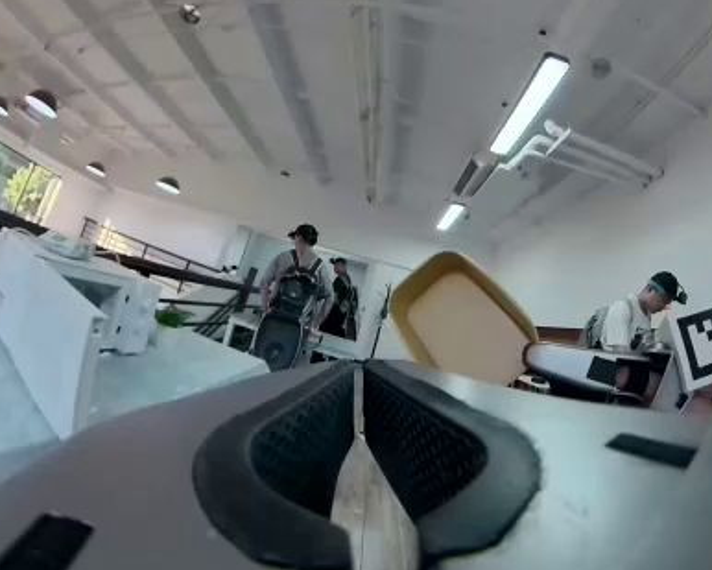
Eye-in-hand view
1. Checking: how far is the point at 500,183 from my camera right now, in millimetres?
3829
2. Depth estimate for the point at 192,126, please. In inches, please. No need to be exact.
190
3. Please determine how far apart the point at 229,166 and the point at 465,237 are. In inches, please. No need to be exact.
233
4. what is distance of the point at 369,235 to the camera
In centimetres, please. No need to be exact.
608
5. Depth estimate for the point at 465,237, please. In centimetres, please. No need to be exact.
603
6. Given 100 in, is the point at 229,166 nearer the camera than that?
Nope
